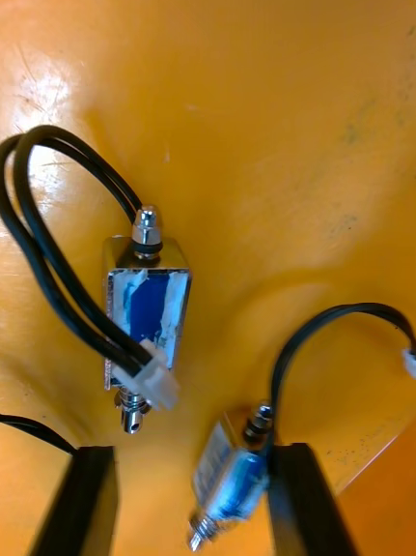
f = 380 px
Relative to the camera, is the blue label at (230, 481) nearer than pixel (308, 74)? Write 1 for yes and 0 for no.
0
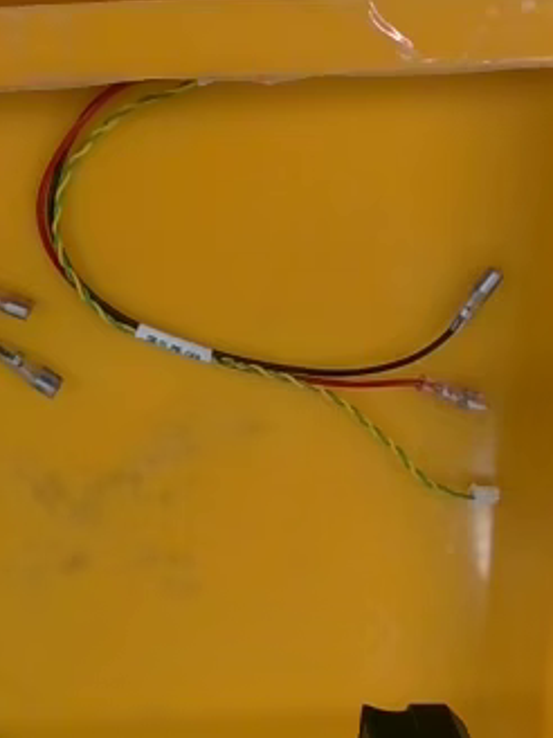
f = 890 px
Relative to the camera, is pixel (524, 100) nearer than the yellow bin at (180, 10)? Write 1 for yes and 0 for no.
0
